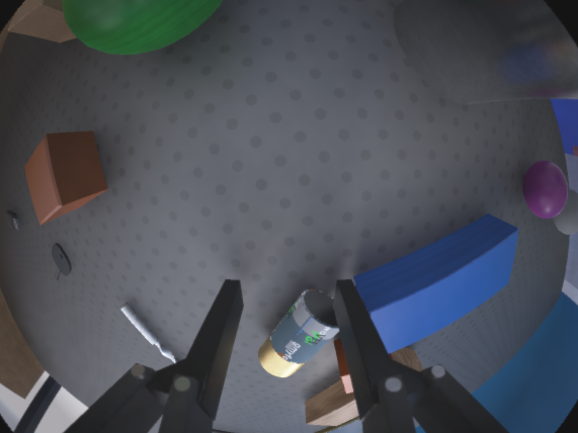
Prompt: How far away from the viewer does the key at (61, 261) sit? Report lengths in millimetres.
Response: 100

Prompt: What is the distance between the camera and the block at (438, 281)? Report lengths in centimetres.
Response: 7.4

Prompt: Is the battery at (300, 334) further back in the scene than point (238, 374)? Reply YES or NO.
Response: NO.

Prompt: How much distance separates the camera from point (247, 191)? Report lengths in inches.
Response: 3.5

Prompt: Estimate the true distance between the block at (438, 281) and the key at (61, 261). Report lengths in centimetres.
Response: 25.6

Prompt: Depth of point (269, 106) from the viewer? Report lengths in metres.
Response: 0.079

